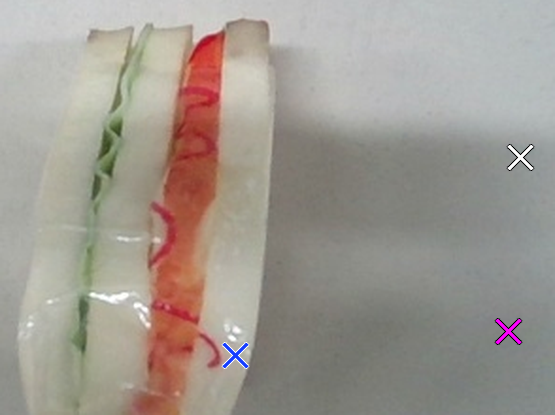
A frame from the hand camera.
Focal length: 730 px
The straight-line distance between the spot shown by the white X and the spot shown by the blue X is 13.4 cm.
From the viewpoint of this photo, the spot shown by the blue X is 13.8 cm away.
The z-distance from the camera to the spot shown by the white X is 23.5 cm.
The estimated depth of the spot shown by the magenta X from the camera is 24.9 cm.
